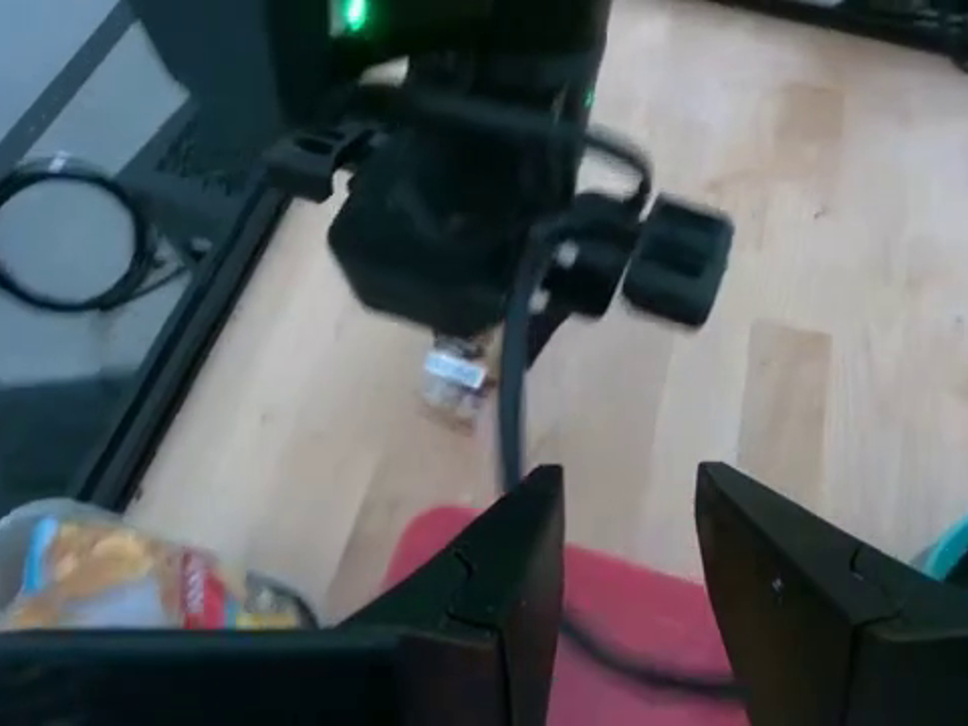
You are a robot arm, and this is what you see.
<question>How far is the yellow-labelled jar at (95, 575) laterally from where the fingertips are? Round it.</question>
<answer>The side-to-side move that centers the gripper on the yellow-labelled jar at (95, 575) is 14 centimeters left.</answer>
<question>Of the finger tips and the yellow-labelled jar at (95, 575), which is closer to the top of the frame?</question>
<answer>The finger tips are closer to the top edge than the yellow-labelled jar at (95, 575).</answer>
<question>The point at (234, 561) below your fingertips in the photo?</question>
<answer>Yes.</answer>
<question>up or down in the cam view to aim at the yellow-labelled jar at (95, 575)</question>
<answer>In the wrist camera image, pointing straight at the yellow-labelled jar at (95, 575) requires the gripper to move down.</answer>
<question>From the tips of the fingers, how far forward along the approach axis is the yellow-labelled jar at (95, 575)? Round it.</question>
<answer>Moving straight along its axis, the tool tip reaches the level of the yellow-labelled jar at (95, 575) after 5 centimeters.</answer>
